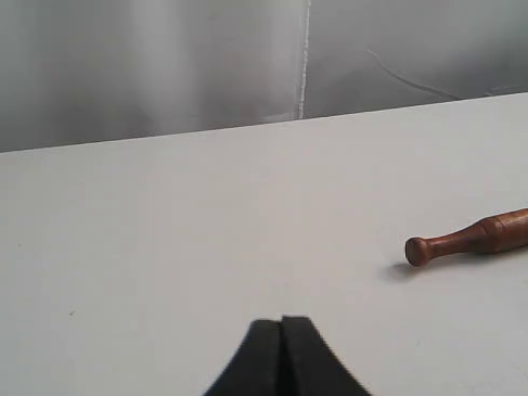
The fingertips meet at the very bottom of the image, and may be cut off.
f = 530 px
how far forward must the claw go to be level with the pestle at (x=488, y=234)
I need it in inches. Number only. 11.1
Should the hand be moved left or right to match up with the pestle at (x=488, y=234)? right
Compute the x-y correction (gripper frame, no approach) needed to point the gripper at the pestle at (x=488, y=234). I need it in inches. right by 6.3, down by 2.8
